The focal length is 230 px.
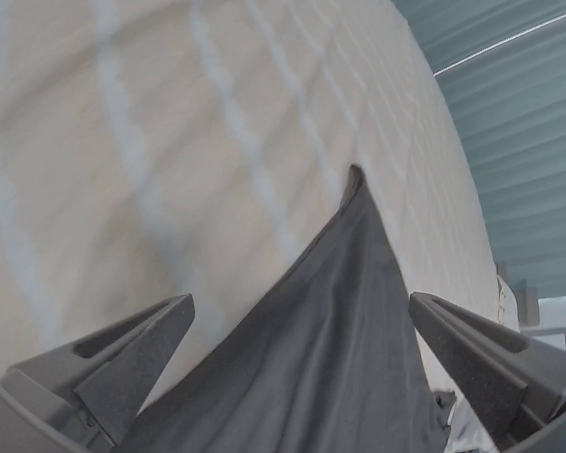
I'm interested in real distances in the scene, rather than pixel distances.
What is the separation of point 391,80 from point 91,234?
1.669 ft

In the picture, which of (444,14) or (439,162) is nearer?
(439,162)

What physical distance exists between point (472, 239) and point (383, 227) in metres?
0.62

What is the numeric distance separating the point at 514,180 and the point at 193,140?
162.6 cm

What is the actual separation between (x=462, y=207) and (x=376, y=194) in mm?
547

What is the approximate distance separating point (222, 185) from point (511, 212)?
1697 mm

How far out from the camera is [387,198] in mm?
278

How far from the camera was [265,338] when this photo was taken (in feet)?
0.49

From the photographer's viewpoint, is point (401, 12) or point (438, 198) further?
point (401, 12)

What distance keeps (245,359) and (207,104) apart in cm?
16.7

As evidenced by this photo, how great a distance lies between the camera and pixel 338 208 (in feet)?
0.70

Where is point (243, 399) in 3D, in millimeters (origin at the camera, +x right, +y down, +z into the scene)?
(-25, 109, 134)

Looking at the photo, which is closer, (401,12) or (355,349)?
(355,349)

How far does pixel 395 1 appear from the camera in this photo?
0.88 meters

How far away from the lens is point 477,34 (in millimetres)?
709

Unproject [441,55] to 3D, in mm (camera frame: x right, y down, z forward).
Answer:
(874, -909, 905)

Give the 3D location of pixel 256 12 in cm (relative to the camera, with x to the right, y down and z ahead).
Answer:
(-3.2, -21.4, 17.8)

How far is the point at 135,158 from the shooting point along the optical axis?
0.377 feet

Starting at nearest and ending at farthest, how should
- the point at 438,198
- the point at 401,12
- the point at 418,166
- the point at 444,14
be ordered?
the point at 418,166 < the point at 438,198 < the point at 444,14 < the point at 401,12

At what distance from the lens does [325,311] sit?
0.602 feet

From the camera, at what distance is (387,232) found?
0.27 meters

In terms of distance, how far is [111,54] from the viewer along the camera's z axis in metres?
0.10

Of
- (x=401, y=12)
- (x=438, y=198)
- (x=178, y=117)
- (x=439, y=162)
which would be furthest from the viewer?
(x=401, y=12)
